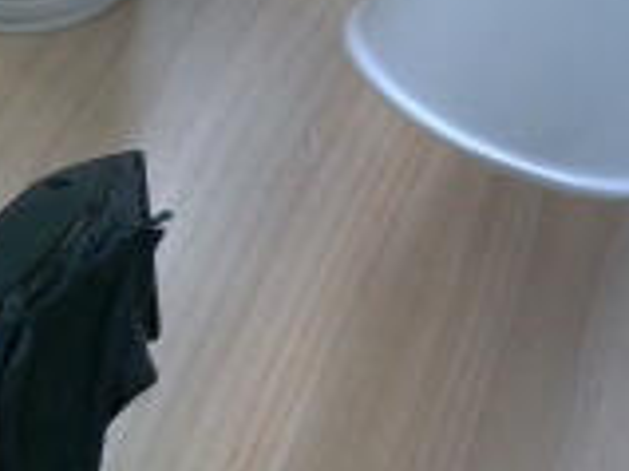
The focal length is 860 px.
The z-distance from the camera to the spot at <599, 203> is 25.0 centimetres.
From the camera, the spot at <9, 37> is more distant than the spot at <231, 465> by 4.1 centimetres.
Judging by eye, the spot at <65, 366> is 7.6 centimetres from the camera.
The camera sees the spot at <492, 294> at a depth of 23.2 centimetres.
